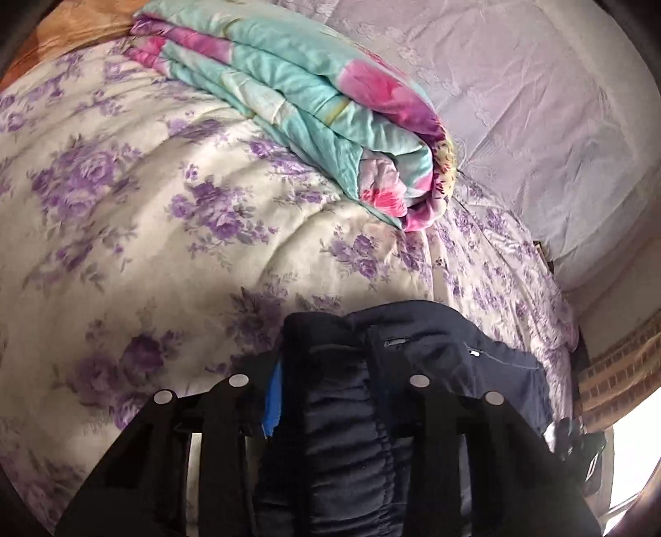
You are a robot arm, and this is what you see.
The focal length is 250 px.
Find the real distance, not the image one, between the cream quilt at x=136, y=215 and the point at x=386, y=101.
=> 0.192 m
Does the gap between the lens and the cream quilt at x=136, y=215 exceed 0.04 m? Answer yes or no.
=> yes
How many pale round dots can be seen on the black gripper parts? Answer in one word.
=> Four
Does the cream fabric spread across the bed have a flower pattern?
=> Yes, it is printed with purple flowers.
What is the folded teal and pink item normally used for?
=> Keeping warm in bed
